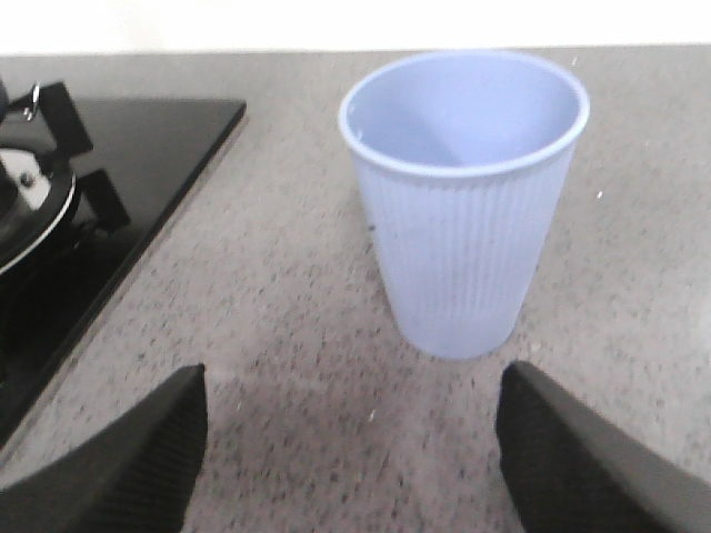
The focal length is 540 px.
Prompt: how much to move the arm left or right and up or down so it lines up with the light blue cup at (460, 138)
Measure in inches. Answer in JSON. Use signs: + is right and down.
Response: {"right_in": 1.7, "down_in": -1.4}

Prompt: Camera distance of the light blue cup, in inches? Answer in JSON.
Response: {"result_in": 8.9}

